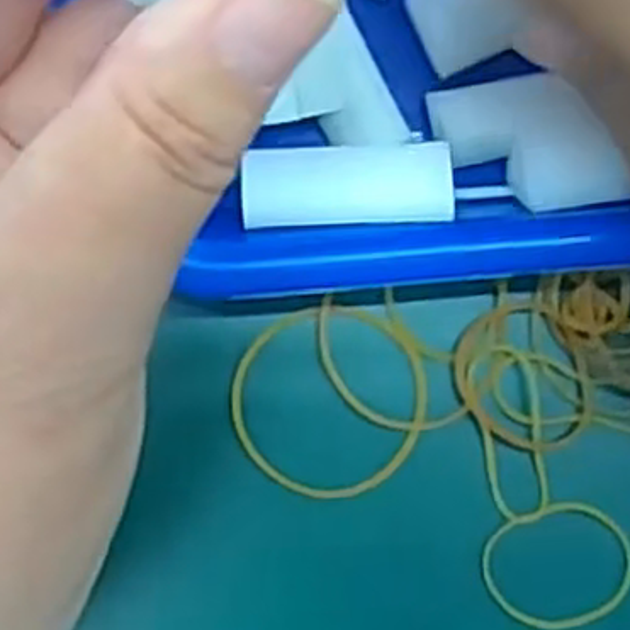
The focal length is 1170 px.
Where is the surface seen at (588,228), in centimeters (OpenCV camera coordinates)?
(5.8, -1.8, 24.8)

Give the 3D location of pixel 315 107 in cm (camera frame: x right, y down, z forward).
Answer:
(0.0, -4.5, 25.4)

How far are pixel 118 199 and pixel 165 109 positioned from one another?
1.2 cm

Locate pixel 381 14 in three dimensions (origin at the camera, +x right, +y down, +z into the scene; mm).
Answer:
(15, -70, 270)

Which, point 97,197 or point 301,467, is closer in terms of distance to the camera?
point 97,197

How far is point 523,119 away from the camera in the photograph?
0.260 metres

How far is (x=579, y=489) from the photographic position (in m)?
0.272

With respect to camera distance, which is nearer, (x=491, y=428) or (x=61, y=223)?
(x=61, y=223)

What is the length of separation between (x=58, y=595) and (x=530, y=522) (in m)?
0.141

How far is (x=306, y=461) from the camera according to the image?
0.269 metres

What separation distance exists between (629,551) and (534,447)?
0.033 metres

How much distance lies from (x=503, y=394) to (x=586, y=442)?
0.073ft

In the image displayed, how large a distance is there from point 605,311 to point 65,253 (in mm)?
165

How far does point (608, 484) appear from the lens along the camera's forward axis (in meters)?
0.273

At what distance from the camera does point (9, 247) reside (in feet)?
0.445

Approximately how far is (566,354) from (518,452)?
26 mm

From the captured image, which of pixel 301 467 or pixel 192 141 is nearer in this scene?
pixel 192 141

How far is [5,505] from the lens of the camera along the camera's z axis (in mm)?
141

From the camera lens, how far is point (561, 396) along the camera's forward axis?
0.894 feet

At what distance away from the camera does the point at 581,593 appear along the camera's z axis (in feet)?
0.889

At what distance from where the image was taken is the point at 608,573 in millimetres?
272
